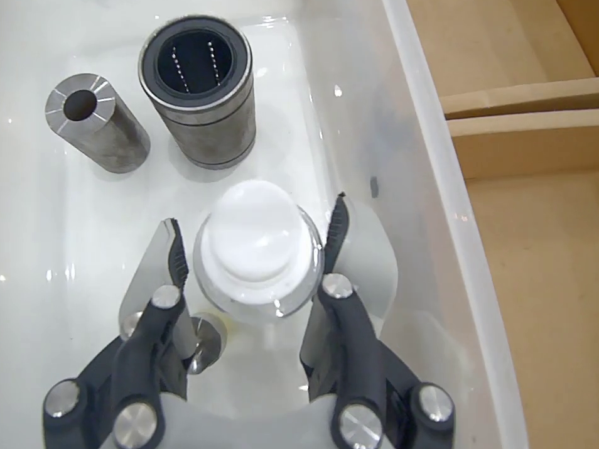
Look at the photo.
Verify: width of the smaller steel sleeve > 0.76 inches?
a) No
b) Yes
b
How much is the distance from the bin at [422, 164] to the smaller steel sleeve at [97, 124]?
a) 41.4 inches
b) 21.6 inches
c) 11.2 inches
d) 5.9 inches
d
